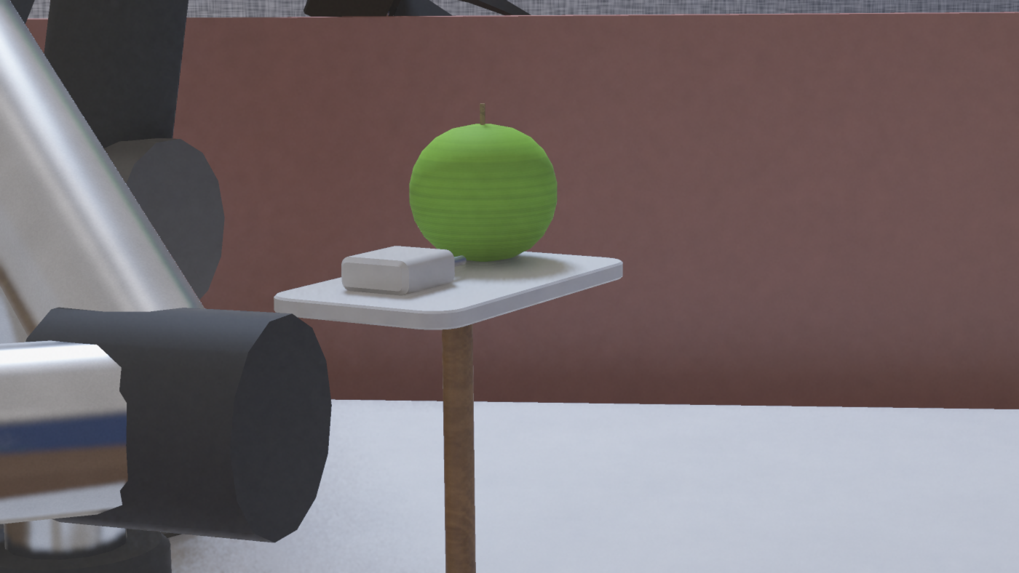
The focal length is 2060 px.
Query: The charger @ <399, 270> or the surface at <177, 540>, farther from camera?
Result: the surface at <177, 540>
Query: The surface at <367, 380> or the surface at <165, 278>, farther from camera?
Result: the surface at <367, 380>
Query: The surface at <104, 314> or the surface at <65, 9>, farther from camera?
Result: the surface at <65, 9>
Query: The surface at <457, 543> or the surface at <637, 467>, farther from camera?
Result: the surface at <637, 467>
Query: Q: distance between the surface at <637, 467> and the charger @ <399, 270>? In inches, please.
Result: around 17.4 inches
Query: Calculate the distance from the surface at <65, 9> to the surface at <177, 540>. In inches, please.
Result: around 11.9 inches
